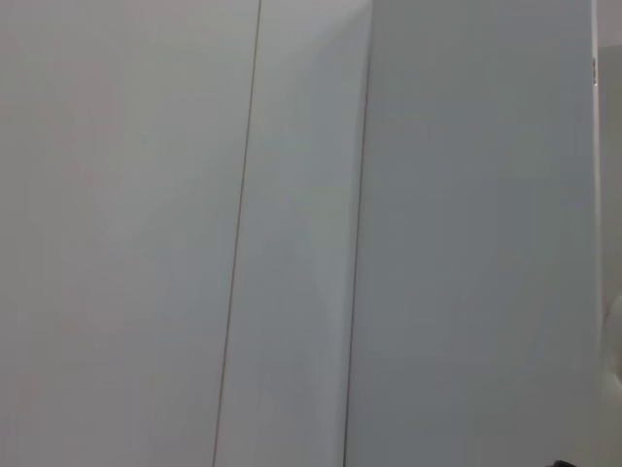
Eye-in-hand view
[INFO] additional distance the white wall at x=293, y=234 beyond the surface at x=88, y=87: 32 centimetres.
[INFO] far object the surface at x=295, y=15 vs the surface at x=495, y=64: The surface at x=495, y=64.
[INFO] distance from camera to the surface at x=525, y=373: 88 centimetres.
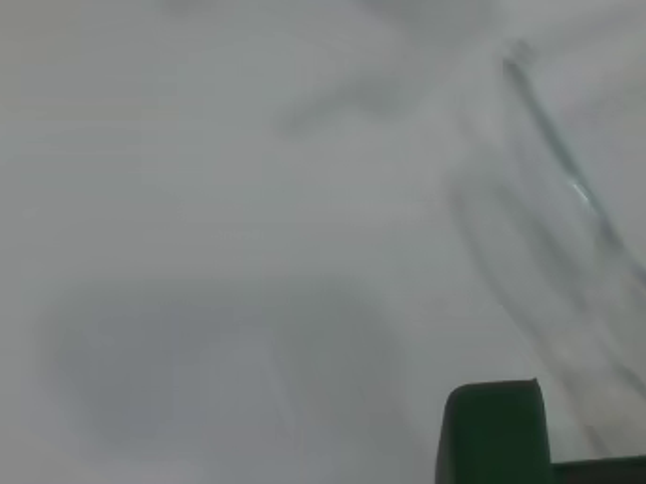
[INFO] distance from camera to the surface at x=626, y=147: 38 centimetres.
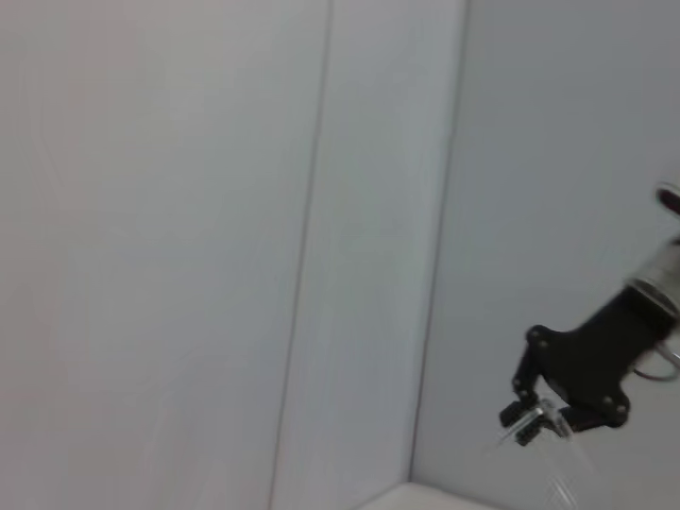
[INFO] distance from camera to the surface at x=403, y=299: 88 centimetres.
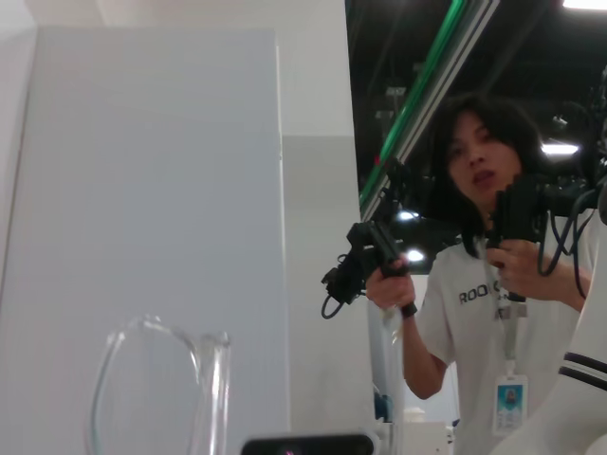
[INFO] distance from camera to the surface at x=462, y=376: 113 centimetres.
